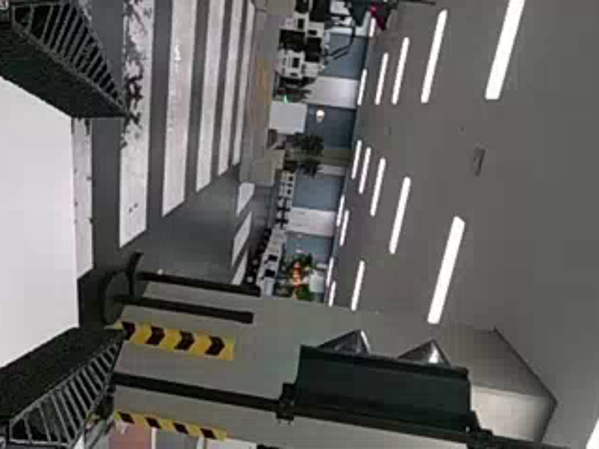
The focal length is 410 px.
[request] What's the distance between the lights @ (448, 272) and point (313, 423), in feet? Answer in a sentence.
[reply] The distance of the lights @ (448, 272) from point (313, 423) is about 7.8 ft.
[request] What's the distance between point (442, 126) and point (206, 146), in feet? Answer in a sentence.
[reply] The distance of point (442, 126) from point (206, 146) is about 9.8 ft.
[request] What's the distance between point (493, 60) and point (577, 144), in feet? Answer in a sentence.
[reply] The distance of point (493, 60) from point (577, 144) is about 5.9 ft.
[request] What's the distance between point (330, 201) and point (206, 257), in feet? Answer in a sentence.
[reply] The distance of point (330, 201) from point (206, 257) is about 33.4 ft.
[request] Is the camera more than 40 ft away from the lights @ (448, 272)?
[reply] No.
